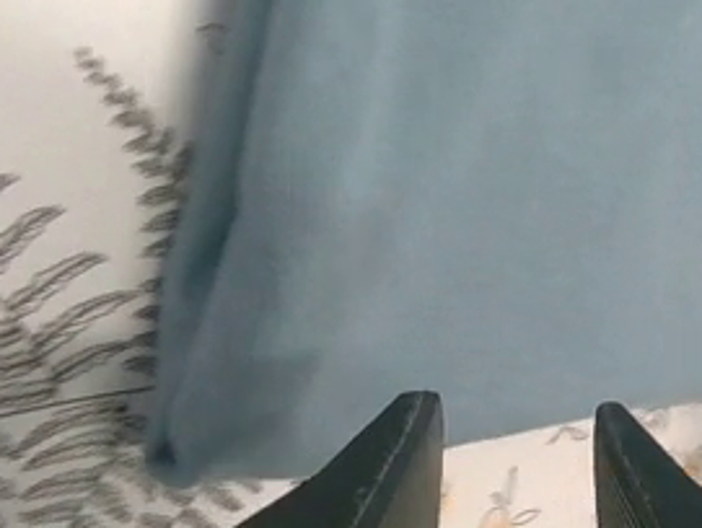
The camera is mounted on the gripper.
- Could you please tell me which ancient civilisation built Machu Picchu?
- The Inca
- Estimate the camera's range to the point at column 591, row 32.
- 0.199 metres.
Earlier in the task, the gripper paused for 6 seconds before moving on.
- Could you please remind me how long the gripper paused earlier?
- The gripper paused for 6 seconds.
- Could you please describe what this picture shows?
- A blue-grey cloth lies on a pale surface decorated with leafy, fern-like patterns, with two dark gripper fingers at the bottom edge.
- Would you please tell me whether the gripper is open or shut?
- Open
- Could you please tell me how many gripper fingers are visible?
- Two
